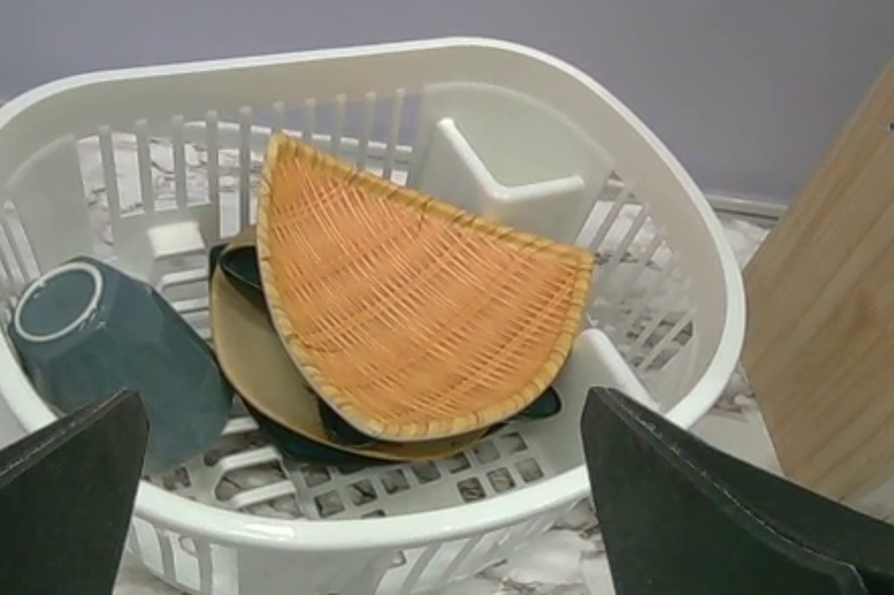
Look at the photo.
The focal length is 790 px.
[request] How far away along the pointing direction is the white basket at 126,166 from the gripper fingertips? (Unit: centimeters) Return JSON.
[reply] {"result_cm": 31.6}
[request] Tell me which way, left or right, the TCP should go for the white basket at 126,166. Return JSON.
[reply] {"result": "left"}
